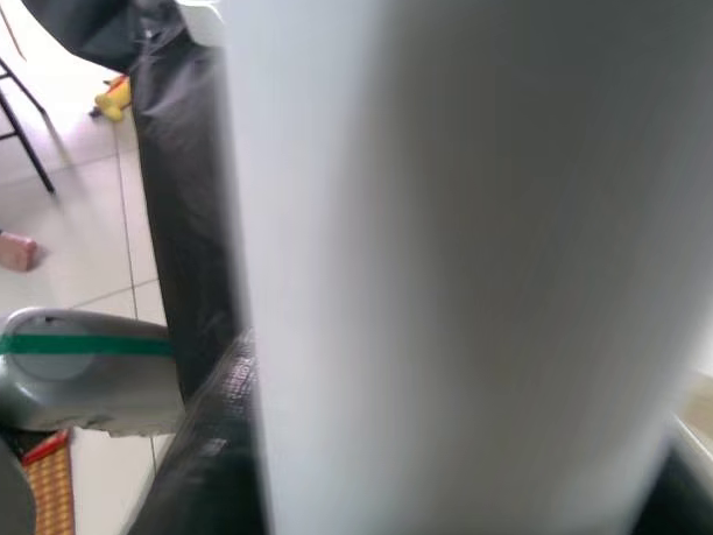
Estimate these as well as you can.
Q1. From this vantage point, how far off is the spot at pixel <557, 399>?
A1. Its depth is about 5.5 cm.

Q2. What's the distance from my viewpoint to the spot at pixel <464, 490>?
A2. Somewhere near 6.3 cm.

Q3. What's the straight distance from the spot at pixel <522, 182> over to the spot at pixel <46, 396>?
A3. They're about 35.0 cm apart.

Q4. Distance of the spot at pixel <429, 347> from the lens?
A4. Maybe 5.5 cm.

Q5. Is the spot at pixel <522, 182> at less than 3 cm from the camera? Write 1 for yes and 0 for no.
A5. 0

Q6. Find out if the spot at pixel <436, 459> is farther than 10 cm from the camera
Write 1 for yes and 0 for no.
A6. 0

